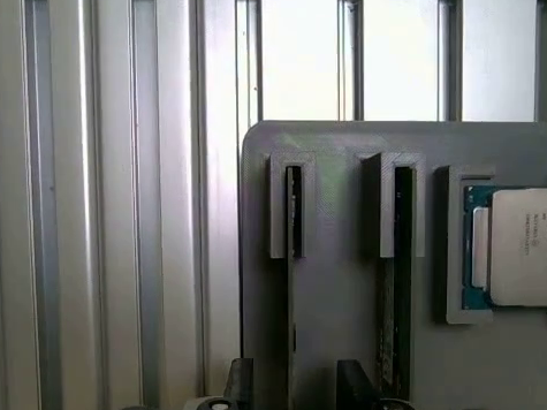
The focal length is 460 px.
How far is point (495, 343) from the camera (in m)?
0.18
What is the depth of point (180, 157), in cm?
17.8
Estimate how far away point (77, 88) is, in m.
0.18
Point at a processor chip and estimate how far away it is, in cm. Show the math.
Location: (530, 247)
Endpoints: (533, 306), (534, 187)
Size in the image = sqrt((534 - 533)^2 + (306 - 187)^2) = 119 px
Physical size ≈ 4.3 cm
Depth = focal length * physical size / size in the image = 460 * 4.3 / 119 = 16.6 cm
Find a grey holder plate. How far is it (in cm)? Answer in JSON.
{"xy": [341, 146], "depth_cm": 17.0}
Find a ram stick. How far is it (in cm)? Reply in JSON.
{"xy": [293, 250], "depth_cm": 15.3}
